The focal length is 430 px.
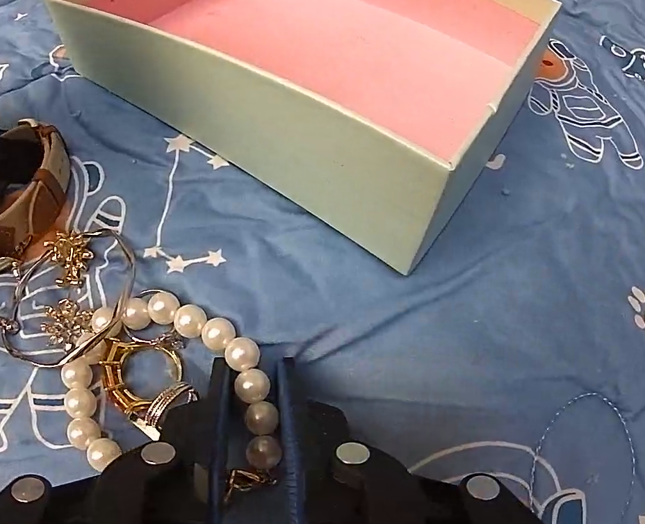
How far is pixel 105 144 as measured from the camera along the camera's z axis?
153 millimetres

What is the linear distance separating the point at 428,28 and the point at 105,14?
0.164m

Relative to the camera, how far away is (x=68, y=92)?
6.75 inches

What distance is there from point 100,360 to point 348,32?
19.1cm

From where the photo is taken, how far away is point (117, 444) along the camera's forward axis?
0.329ft

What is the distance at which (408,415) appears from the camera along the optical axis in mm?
113

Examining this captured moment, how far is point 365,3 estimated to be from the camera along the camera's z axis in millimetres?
216

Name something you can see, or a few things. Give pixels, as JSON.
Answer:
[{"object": "pearl bracelet", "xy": [210, 330]}, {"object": "silver bangle", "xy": [71, 298]}]

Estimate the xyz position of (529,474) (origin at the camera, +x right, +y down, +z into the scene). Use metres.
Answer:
(0.065, 0.063, 0.108)

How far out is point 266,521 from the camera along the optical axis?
9.6cm

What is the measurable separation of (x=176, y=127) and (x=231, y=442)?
120 millimetres

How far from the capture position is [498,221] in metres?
0.147

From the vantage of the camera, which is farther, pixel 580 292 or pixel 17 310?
pixel 580 292

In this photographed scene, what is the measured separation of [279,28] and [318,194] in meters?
0.127

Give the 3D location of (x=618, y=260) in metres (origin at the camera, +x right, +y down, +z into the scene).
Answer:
(0.121, 0.000, 0.143)

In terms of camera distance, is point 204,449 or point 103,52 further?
point 103,52

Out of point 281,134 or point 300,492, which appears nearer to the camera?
point 300,492

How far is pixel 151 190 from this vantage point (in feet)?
0.469
